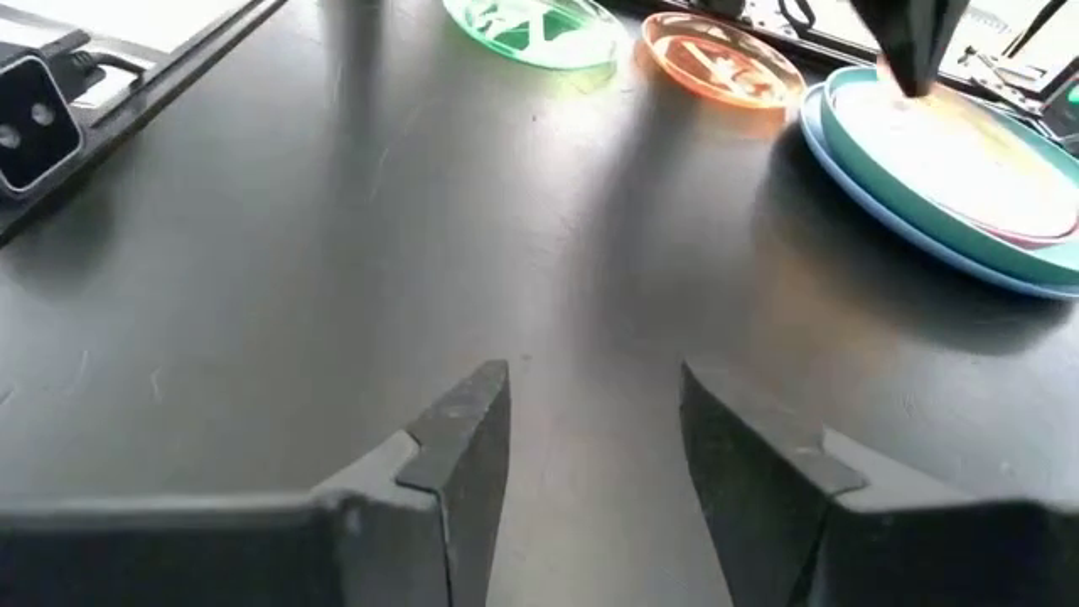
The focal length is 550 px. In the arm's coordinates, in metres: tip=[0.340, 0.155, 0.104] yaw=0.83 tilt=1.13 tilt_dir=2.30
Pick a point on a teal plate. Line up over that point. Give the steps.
Teal plate: pixel (1047, 263)
Going straight down, the gripper lands at: (503, 581)
Offset right in the picture: about 0.344 m
Offset up in the picture: about 0.206 m
Picture right, in the arm's axes = (cos(yaw), sin(yaw)) = (cos(0.83), sin(0.83)) = (0.675, 0.738)
Picture up, in the arm's axes = (-sin(yaw), cos(yaw)) = (-0.738, 0.675)
Move = offset right * picture right + offset up * picture up = 0.344 * (0.675, 0.738) + 0.206 * (-0.738, 0.675) = (0.080, 0.393) m
Goal = tip + move = (0.340, 0.155) + (0.080, 0.393) = (0.420, 0.548) m
Distance to move = sqrt(0.080^2 + 0.393^2) = 0.401 m
Lined up to begin with (within 0.02 m)? 0.401 >= 0.02, so no
